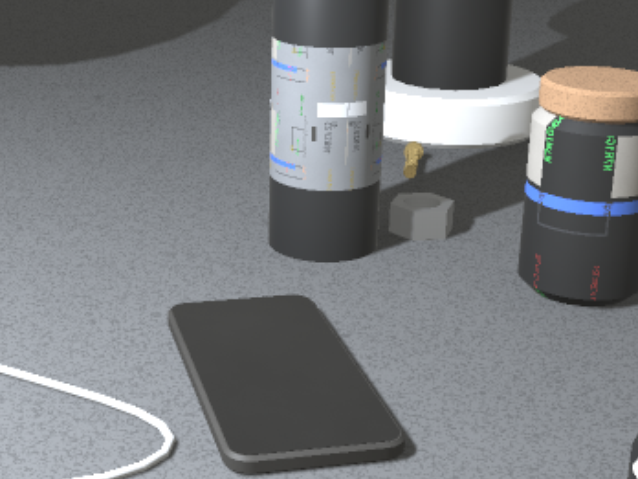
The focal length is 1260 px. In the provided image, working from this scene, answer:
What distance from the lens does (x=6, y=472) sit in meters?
0.464

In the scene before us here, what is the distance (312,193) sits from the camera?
0.661 metres

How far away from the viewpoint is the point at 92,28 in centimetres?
125.0

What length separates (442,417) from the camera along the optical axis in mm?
518

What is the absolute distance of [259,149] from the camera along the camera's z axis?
86.7 centimetres

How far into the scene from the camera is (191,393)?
0.529 meters

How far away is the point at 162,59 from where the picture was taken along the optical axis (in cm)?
112.3

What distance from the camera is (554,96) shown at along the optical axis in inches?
23.76
